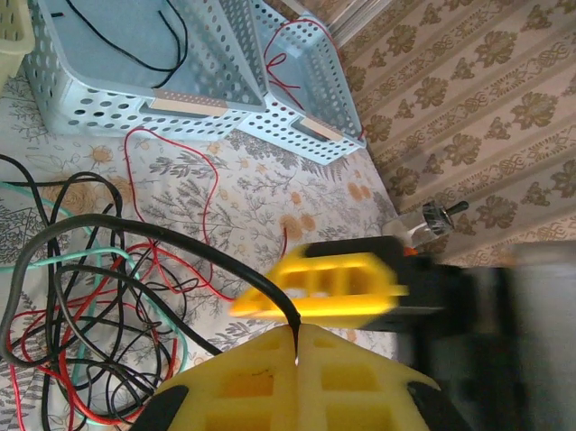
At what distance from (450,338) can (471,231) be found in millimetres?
654

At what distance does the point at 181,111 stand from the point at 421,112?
0.582 metres

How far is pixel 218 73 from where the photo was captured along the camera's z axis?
1.420 feet

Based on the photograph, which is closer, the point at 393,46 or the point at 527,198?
the point at 527,198

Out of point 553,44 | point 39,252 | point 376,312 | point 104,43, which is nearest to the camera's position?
point 376,312

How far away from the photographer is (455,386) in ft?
0.379

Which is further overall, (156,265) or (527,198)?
(527,198)

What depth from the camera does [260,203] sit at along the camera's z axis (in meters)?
0.449

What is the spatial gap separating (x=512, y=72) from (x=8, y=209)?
0.773 metres

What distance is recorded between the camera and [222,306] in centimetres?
34.5

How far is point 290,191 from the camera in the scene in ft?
1.659

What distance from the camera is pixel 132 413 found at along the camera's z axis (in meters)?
0.251

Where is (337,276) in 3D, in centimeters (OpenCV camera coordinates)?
(1.8, 2.3, 13.0)

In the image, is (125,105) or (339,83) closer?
(125,105)

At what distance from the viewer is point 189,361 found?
0.298 m

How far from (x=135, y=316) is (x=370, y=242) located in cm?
22.7

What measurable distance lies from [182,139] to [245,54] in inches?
6.56

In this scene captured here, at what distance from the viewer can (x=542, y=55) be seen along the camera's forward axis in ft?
2.003

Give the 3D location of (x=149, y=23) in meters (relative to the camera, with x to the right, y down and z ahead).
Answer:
(-0.176, -0.243, 0.444)

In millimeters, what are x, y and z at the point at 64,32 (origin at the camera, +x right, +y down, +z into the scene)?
(-223, -182, 350)

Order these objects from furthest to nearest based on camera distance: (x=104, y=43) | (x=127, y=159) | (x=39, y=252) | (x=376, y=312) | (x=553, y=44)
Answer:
(x=553, y=44), (x=104, y=43), (x=127, y=159), (x=39, y=252), (x=376, y=312)

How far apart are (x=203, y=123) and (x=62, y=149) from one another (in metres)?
0.135

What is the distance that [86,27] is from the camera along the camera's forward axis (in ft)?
1.219
